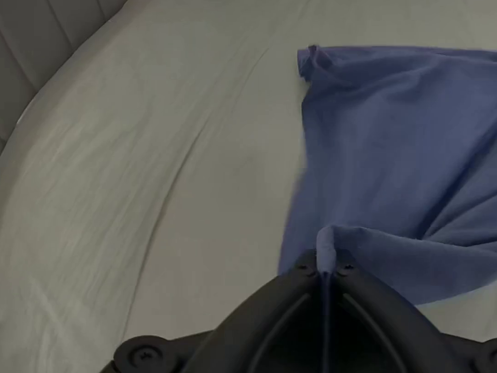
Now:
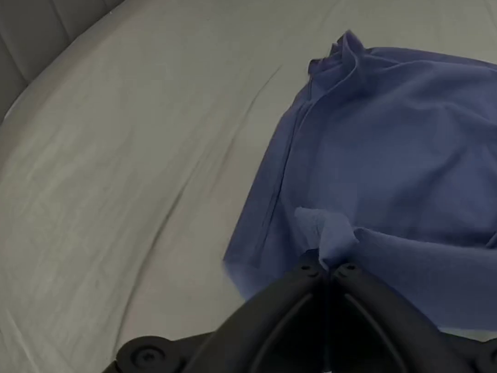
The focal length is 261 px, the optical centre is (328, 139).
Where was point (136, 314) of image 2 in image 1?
[159, 244]
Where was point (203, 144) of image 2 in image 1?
[211, 108]
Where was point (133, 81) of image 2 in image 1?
[144, 71]
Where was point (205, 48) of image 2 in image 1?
[205, 39]
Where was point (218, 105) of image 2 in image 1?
[221, 80]
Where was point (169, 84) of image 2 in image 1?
[177, 69]
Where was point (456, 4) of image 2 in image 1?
out of view
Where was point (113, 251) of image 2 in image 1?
[138, 198]
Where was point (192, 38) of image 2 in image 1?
[192, 33]
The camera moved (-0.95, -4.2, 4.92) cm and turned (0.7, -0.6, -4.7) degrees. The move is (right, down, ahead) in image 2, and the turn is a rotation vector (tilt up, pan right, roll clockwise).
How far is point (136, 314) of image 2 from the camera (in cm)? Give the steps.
Match in image 1: (159, 244)
Lens distortion: too large to triangulate
Depth ~ 11.4 cm
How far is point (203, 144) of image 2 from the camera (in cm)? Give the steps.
Match in image 1: (211, 108)
Lens distortion: too large to triangulate
Depth ~ 20.1 cm
